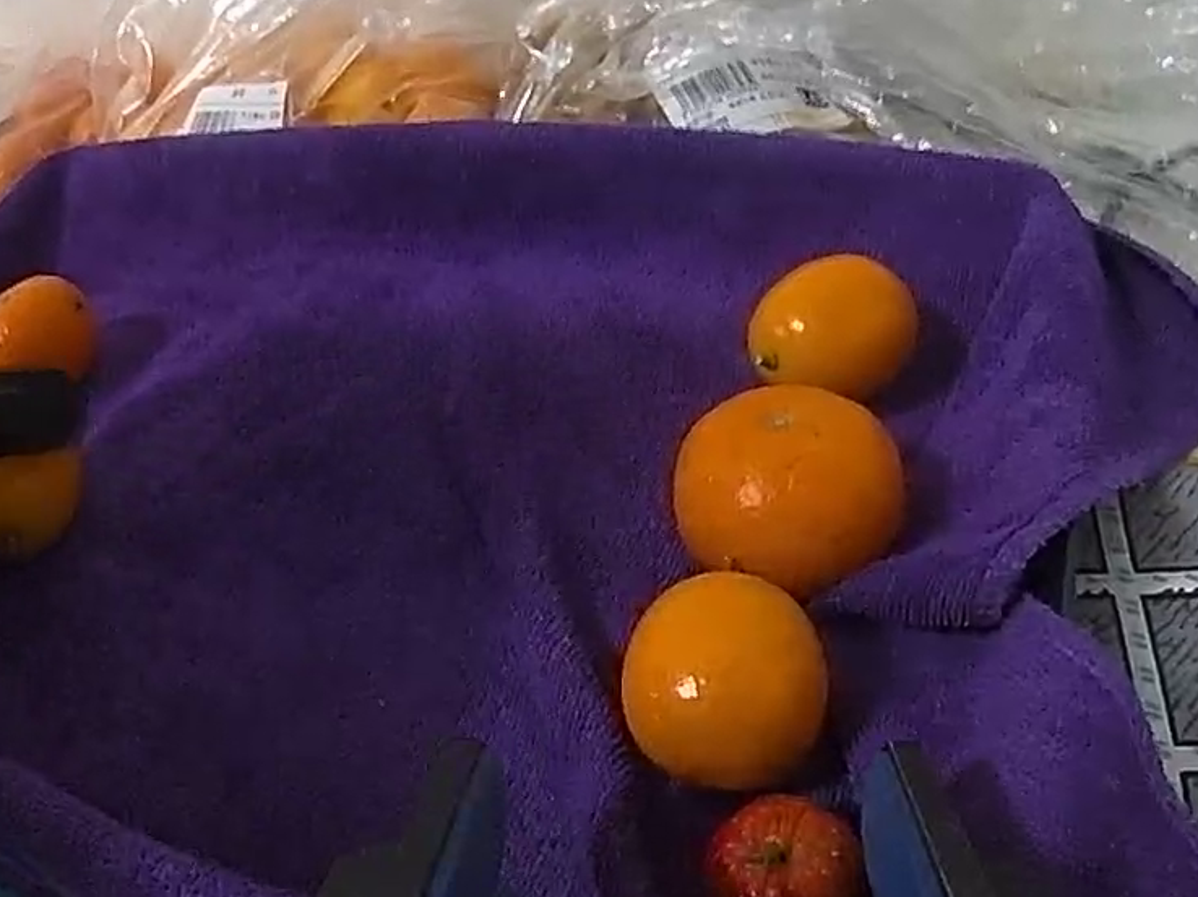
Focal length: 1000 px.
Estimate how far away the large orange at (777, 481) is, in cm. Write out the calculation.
Actual size ~ 4.0 cm
Edge pixels: (680, 450), (901, 522)
Apparent size = sqrt((901 - 680)**2 + (522 - 450)**2) = 232 px
Depth = focal length * actual size / apparent size = 1000 * 4.0 / 232 = 17.2 cm
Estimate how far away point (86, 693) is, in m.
0.170
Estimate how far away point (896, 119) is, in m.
0.250
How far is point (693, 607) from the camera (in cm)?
14.5
